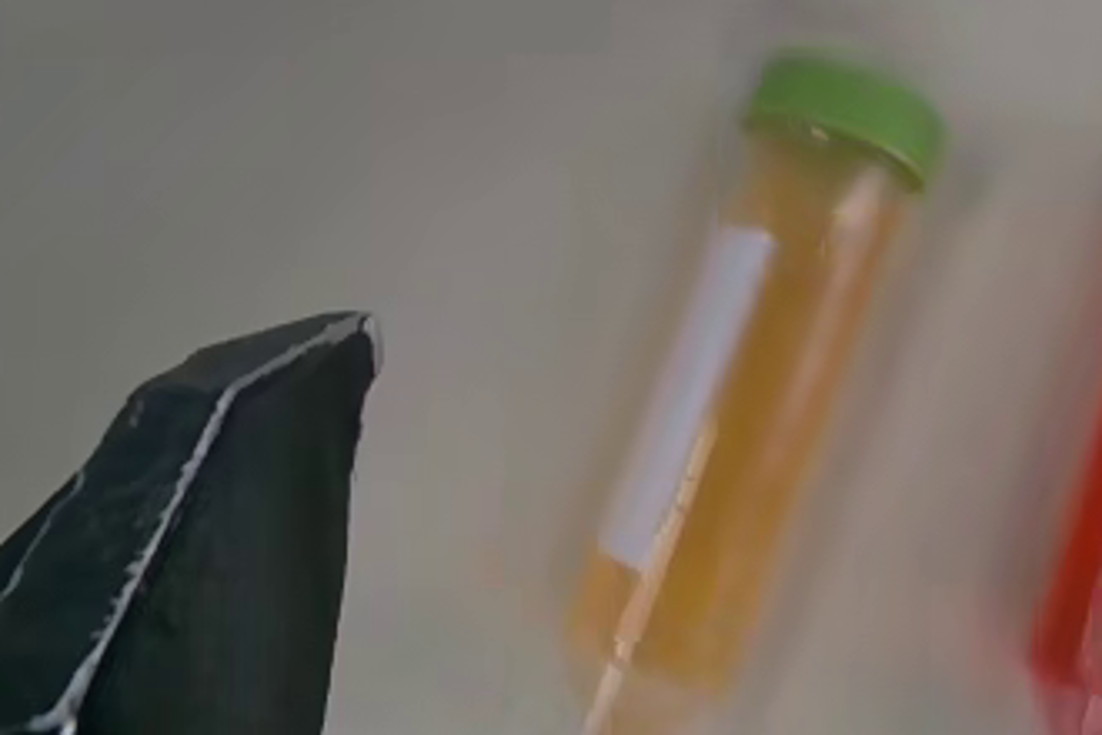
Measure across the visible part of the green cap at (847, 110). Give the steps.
Actual size ≈ 3.3 cm
Endpoints: (762, 77), (943, 147)
Apparent size = sqrt((943 - 762)^2 + (147 - 77)^2) = 194 px
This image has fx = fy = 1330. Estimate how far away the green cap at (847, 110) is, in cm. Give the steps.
Depth = focal length * actual size / apparent size = 1330 * 3.3 / 194 = 22.6 cm
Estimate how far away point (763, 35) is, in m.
0.251
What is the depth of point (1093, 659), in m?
0.207
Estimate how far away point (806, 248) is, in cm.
21.7
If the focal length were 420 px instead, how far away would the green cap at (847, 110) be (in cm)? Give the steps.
Depth = focal length * actual size / apparent size = 420 * 3.3 / 194 = 7.1 cm
